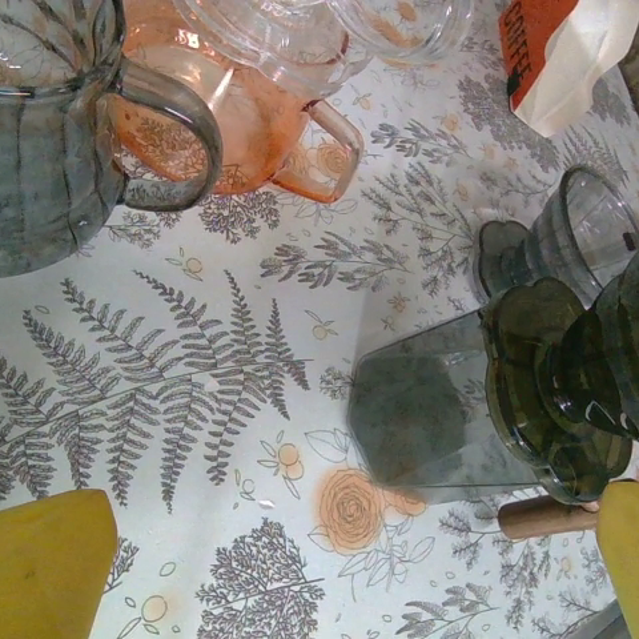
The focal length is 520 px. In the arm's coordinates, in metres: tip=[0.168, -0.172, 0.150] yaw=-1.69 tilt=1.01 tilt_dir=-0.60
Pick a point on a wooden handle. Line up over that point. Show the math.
Wooden handle: at (541, 515)
Spot straight below the gripper: (137, 526)
Error right in the picture ≈ 0.198 m
Error up in the picture ≈ 0.005 m
Picture right, in the arm's axes = (cos(yaw), sin(yaw)) = (cos(-1.69), sin(-1.69)) = (-0.119, -0.993)
Picture up, in the arm's axes = (-sin(yaw), cos(yaw)) = (0.993, -0.119)
Move = error right × picture right + error up × picture up = 0.198 × (-0.119, -0.993) + 0.005 × (0.993, -0.119) = (-0.019, -0.197) m
Goal = tip + move = (0.168, -0.172) + (-0.019, -0.197) = (0.149, -0.369) m
Distance to move = √((-0.019)² + (-0.197)²) = 0.198 m
Lined up to begin with (within 0.02 m)? 0.198 ≥ 0.02, so no
